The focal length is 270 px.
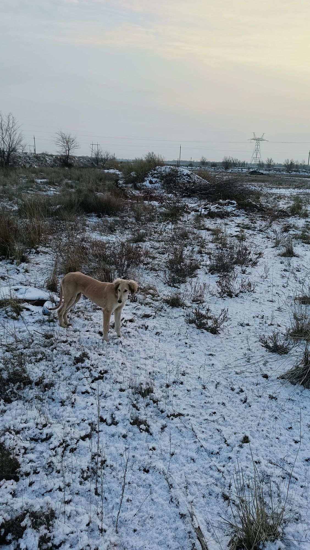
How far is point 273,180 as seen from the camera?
32.3 meters

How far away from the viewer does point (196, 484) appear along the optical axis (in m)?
2.41

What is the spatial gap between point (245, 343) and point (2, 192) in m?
14.1

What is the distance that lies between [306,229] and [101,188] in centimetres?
1036

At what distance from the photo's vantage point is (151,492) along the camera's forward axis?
2330 millimetres

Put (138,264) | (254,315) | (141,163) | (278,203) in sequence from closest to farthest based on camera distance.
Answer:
(254,315)
(138,264)
(278,203)
(141,163)

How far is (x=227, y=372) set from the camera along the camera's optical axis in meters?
3.79

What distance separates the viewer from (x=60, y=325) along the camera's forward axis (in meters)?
4.57

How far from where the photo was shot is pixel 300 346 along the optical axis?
13.5ft

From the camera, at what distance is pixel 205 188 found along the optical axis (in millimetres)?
16141

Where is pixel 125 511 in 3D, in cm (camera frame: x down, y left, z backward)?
(192, 24, -219)

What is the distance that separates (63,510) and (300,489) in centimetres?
200

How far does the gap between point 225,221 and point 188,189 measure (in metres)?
4.96

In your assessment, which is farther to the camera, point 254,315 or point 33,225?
point 33,225

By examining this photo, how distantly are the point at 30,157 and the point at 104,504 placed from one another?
37.9 metres

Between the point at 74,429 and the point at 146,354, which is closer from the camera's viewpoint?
the point at 74,429

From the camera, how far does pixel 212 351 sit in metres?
4.26

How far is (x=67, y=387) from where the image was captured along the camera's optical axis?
3365mm

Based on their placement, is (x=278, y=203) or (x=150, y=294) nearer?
(x=150, y=294)

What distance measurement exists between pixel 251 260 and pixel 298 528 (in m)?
6.43

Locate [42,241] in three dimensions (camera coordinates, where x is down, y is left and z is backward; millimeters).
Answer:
(-962, 3270, -7812)

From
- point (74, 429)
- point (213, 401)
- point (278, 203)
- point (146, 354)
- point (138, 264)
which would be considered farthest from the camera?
point (278, 203)

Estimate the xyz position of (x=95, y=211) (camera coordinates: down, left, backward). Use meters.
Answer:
(-2.76, 2.56, -11.61)
